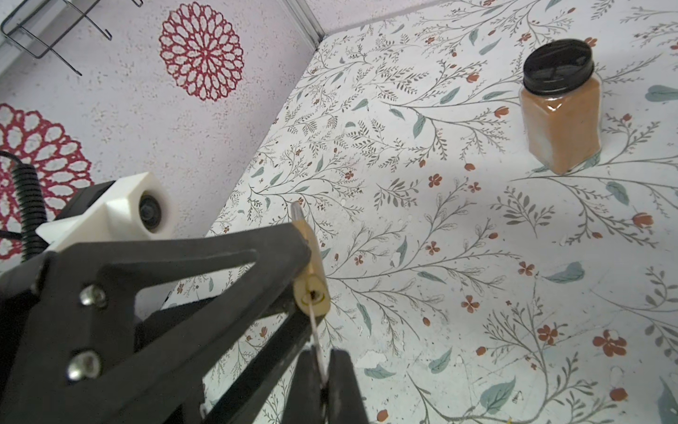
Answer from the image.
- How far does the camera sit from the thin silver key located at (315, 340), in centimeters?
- The thin silver key located at (315, 340) is at a depth of 10.1 centimeters.
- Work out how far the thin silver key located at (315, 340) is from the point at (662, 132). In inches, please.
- Measured in 3D, the distance from the thin silver key located at (315, 340) to the point at (662, 132) is 13.5 inches.
